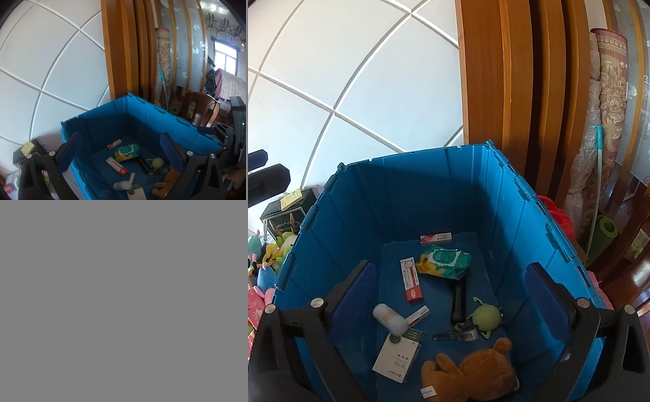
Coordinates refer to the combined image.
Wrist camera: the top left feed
<question>What's the distance to the spot at (81, 62) from the camera position? Tell me briefly.</question>
<answer>About 0.520 m from the camera.</answer>
<question>Can you tell how far the blue plastic crate @ (107, 117) is from the camera? Tell me briefly.</question>
<answer>Around 0.508 m.</answer>
<question>Calculate the distance from the blue plastic crate @ (107, 117) to the spot at (71, 73). Answer in a sentence.</question>
<answer>I'd say 0.340 m.</answer>
<question>The spot at (76, 97) is how far from the camera? Answer in a sentence.</question>
<answer>That's 0.567 m.</answer>
<question>Estimate the distance from the camera to the spot at (71, 73). Tell me briefly.</question>
<answer>About 0.497 m.</answer>
